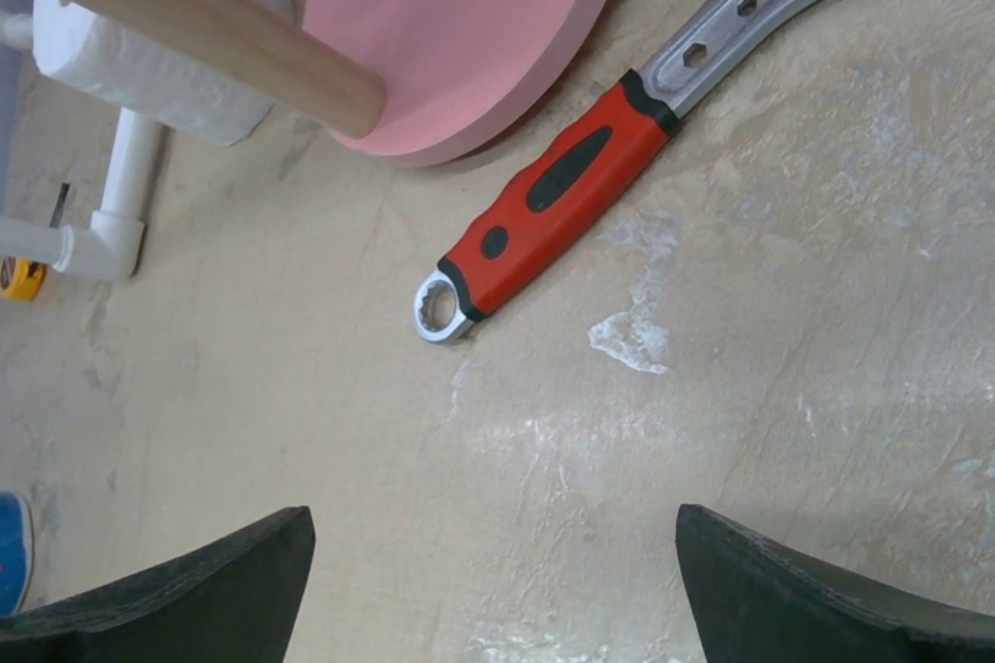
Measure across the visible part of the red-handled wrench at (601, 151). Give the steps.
True size ≈ 3.1 cm
Opposite edges: (573, 124), (631, 181)
Size in the image = √((631 - 573)² + (181 - 124)²) = 81 px
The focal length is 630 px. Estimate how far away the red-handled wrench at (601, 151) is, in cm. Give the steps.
Depth = focal length × true size / size in the image = 630 × 3.1 / 81 = 24.1 cm
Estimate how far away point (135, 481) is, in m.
0.438
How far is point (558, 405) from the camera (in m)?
0.240
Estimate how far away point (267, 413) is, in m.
0.352
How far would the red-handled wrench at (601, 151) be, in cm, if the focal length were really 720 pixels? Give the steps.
Depth = focal length × true size / size in the image = 720 × 3.1 / 81 = 27.6 cm
